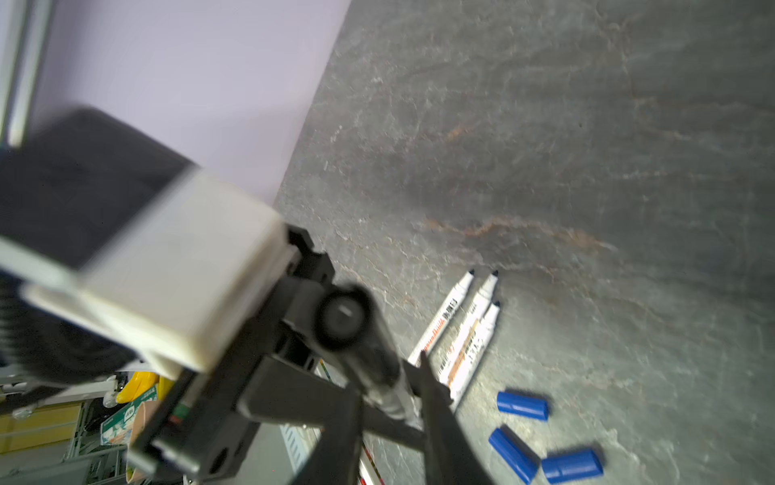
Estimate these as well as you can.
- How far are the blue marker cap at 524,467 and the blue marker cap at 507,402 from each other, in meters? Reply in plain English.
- Somewhere around 0.039 metres.
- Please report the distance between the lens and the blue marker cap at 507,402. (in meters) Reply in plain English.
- About 0.209 metres from the camera.
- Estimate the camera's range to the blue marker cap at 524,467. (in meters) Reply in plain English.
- Somewhere near 0.195 metres.
